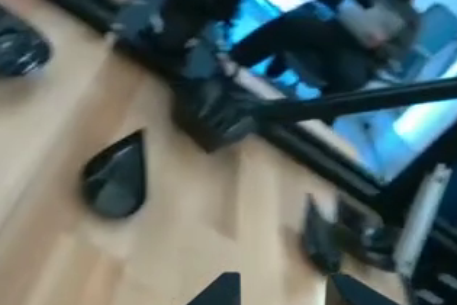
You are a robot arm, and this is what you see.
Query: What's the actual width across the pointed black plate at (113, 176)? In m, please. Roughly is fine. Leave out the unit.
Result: 0.05
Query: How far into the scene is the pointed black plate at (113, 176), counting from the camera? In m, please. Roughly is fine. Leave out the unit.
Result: 0.34
